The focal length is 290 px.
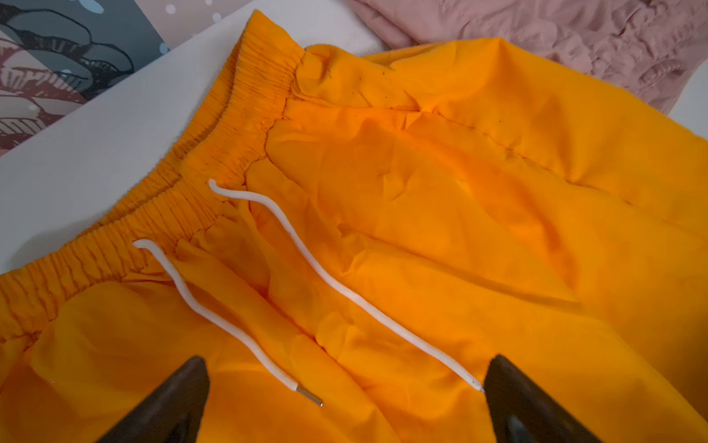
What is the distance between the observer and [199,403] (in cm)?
9.2

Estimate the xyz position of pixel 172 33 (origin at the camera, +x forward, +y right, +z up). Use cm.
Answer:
(26.5, -17.7, 17.1)

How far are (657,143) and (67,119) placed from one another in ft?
1.57

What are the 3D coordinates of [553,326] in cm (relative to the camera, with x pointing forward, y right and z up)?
(20.0, 13.2, -6.4)

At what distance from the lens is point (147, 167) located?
23.4cm

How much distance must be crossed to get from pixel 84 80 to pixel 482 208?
14.14 inches

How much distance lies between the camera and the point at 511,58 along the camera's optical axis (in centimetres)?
21.2

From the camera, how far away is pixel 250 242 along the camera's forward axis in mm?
206

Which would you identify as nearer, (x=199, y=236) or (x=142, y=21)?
(x=199, y=236)

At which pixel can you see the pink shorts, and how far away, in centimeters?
(558, 8), 24.5 centimeters

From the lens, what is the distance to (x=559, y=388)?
7.75 inches

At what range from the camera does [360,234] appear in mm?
210

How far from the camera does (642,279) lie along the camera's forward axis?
218 mm

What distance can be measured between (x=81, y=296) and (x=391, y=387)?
0.686ft

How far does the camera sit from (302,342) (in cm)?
18.9

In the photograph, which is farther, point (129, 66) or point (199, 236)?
point (129, 66)

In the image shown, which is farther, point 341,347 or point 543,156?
point 543,156

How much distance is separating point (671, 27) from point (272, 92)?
33.6 cm
